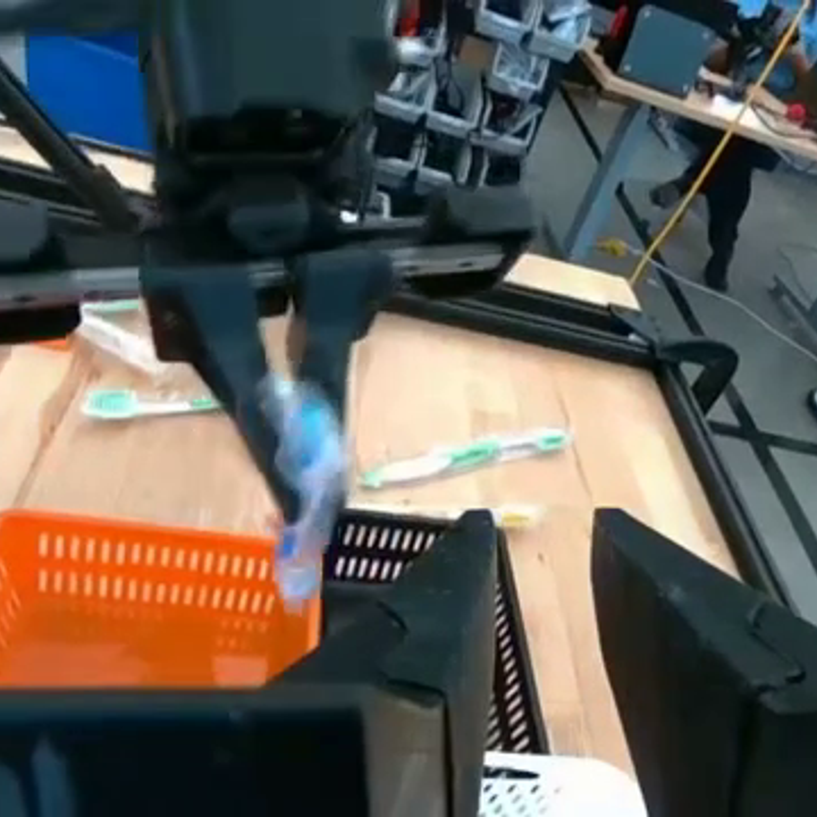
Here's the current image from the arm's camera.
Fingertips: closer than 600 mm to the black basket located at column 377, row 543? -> yes
